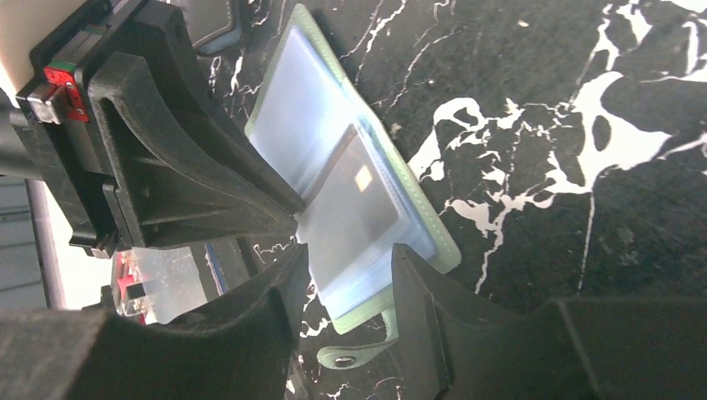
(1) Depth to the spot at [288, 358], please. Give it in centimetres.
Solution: 10.5cm
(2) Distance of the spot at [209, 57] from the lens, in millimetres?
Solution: 299mm
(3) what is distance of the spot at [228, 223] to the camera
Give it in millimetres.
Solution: 195mm
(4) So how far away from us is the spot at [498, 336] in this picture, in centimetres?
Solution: 4.5cm
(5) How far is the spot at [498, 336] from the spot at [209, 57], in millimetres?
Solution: 321mm
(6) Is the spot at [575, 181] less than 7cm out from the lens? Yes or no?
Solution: No
